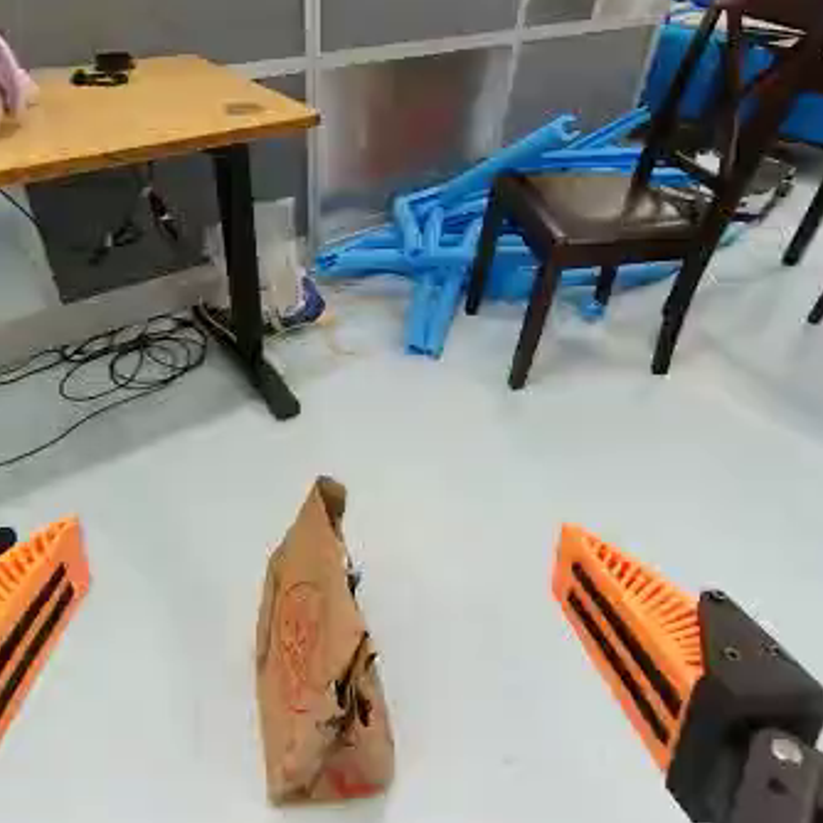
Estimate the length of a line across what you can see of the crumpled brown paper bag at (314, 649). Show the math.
True size ≈ 40.9 cm
Edges: (296, 514), (335, 802)
Size in pixels = √((335 - 296)² + (802 - 514)²) = 291 px
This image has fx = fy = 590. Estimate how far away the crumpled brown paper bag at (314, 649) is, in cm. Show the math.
Depth = focal length × true size / size in pixels = 590 × 40.9 / 291 = 82.9 cm
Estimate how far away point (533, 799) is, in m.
0.862
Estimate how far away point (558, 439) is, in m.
1.436
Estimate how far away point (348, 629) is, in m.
0.743
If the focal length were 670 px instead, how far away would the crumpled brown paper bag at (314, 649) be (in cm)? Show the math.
Depth = focal length × true size / size in pixels = 670 × 40.9 / 291 = 94.2 cm
